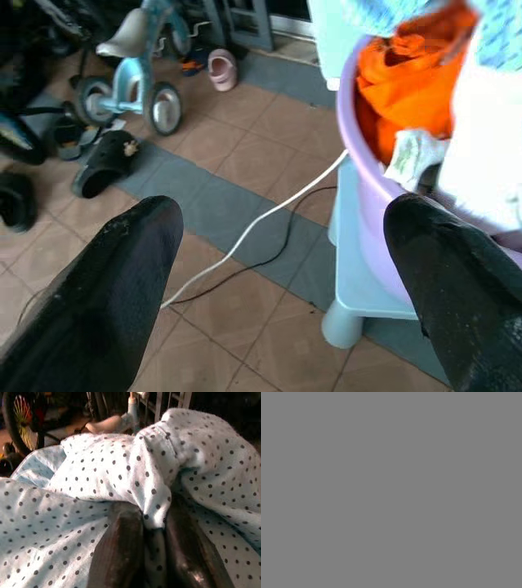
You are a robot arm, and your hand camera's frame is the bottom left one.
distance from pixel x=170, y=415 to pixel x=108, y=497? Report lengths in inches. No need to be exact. 2 inches
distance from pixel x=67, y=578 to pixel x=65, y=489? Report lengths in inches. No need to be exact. 2 inches
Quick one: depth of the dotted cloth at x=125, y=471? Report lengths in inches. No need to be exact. 3 inches
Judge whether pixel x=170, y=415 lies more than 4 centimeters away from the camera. Yes
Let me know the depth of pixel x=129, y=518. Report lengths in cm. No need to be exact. 7 centimeters
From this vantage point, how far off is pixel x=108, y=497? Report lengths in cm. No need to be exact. 9 centimeters
